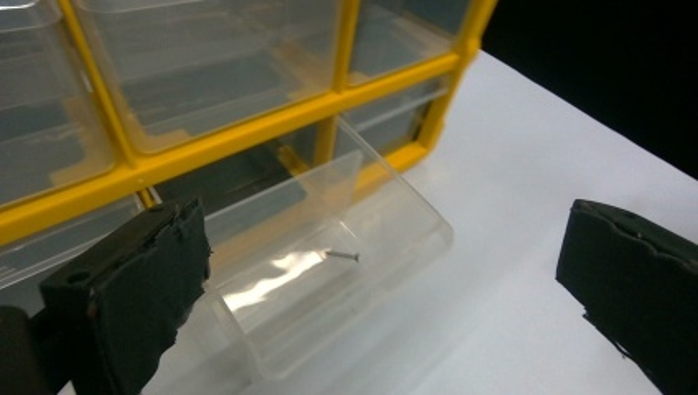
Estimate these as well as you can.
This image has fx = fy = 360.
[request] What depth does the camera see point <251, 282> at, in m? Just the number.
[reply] 0.258
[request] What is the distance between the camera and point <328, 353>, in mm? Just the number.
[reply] 237
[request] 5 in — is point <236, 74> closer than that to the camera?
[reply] No
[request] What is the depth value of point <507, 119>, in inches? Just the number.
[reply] 17.5
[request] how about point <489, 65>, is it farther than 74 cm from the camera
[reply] No
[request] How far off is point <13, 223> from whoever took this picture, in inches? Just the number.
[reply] 5.3
